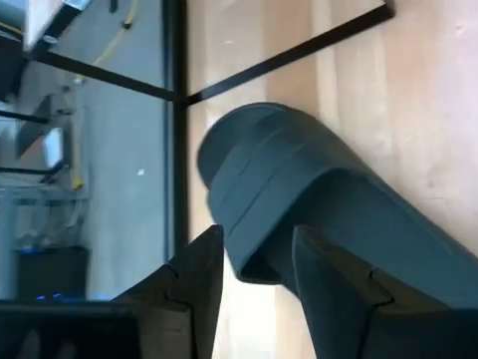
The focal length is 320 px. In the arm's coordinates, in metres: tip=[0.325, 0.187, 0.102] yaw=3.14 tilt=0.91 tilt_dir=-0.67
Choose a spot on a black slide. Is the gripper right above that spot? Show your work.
Black slide: pixel (338, 208)
Going straight down, the gripper lands at: (379, 236)
Offset right in the image ≈ -0.018 m
Offset up in the image ≈ 0.016 m
Image right, in the arm's axes = (cos(yaw), sin(yaw)) = (cos(3.14), sin(3.14)) = (-1.000, 0.002)
Image up, in the arm's axes = (-sin(yaw), cos(yaw)) = (-0.002, -1.000)
Move = offset right × image right + offset up × image up = -0.018 × (-1.000, 0.002) + 0.016 × (-0.002, -1.000) = (0.018, -0.016) m
New position = tip + move = (0.325, 0.187) + (0.018, -0.016) = (0.343, 0.171) m
Distance to move = √(0.018² + (-0.016)²) = 0.024 m
Lined up (within 0.02 m)? 0.024 ≥ 0.02, so no
